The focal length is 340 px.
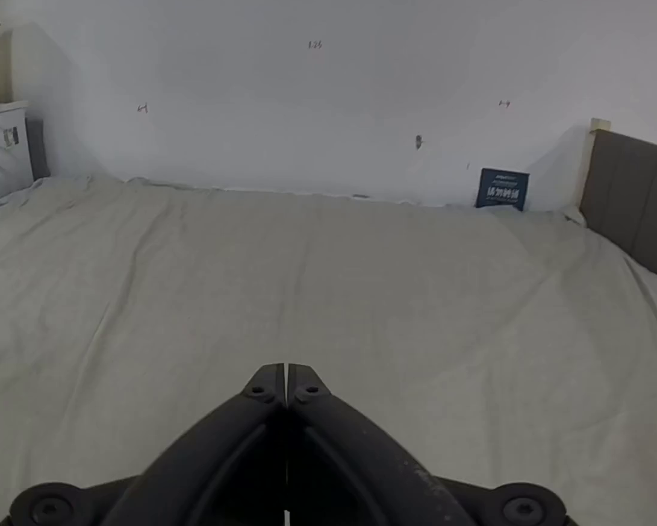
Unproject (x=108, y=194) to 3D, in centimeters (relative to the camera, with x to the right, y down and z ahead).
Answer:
(-67.8, -19.7, 89.0)

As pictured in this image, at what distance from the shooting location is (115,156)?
1126 mm

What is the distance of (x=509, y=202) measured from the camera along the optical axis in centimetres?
104.5

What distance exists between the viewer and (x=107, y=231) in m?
0.664

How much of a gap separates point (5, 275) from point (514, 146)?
1383mm

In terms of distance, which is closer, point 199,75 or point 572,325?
point 572,325

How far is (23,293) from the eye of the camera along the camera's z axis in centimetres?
42.9

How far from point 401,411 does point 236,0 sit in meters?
1.148

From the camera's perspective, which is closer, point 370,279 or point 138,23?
point 370,279

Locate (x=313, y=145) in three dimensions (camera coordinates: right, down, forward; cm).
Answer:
(-4.4, -37.0, 103.3)

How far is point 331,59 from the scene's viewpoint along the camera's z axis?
0.904m

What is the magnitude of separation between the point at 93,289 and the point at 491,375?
1.971ft

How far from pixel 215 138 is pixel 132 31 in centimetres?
53.8

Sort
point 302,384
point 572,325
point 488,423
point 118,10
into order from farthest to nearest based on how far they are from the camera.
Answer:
1. point 118,10
2. point 572,325
3. point 488,423
4. point 302,384

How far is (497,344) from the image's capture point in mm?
437

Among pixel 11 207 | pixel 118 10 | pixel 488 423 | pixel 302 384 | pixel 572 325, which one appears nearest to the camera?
pixel 302 384

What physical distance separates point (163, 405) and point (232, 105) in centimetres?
95.9

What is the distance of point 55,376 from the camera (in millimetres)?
316

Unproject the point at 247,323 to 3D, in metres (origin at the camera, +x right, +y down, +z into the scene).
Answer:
(-0.111, 0.086, 0.460)

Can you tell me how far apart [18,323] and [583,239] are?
47.87 inches

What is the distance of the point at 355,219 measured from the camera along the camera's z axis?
0.849 metres

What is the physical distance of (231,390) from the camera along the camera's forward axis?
358 mm

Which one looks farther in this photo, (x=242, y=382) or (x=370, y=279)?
(x=370, y=279)
